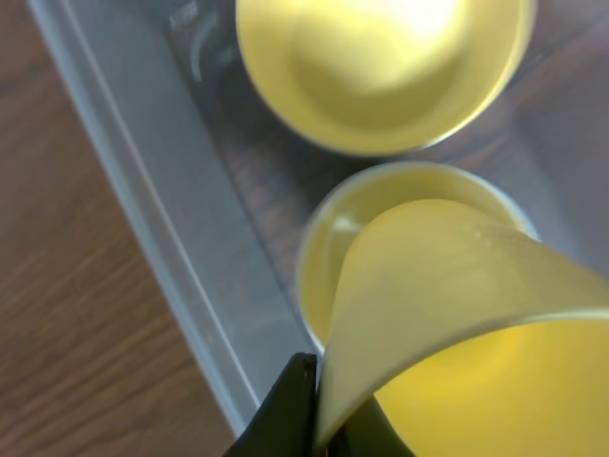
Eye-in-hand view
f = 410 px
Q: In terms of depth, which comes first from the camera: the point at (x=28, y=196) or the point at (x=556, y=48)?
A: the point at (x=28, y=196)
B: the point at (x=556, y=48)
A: B: the point at (x=556, y=48)
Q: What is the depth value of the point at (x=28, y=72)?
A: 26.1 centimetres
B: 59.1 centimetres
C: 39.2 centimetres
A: A: 26.1 centimetres
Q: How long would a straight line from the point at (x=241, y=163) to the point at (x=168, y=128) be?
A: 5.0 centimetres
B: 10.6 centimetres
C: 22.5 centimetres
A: A: 5.0 centimetres
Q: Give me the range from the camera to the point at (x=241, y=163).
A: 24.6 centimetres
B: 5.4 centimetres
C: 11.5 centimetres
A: A: 24.6 centimetres
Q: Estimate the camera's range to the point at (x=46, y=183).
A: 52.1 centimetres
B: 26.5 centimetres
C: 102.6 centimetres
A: B: 26.5 centimetres
